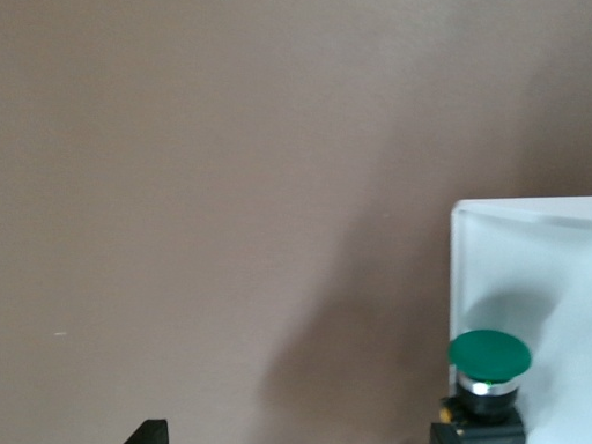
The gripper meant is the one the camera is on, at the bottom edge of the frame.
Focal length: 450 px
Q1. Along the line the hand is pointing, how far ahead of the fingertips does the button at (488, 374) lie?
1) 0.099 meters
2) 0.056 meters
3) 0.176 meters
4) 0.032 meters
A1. 2)

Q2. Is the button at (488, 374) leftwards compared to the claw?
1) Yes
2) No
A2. 2)

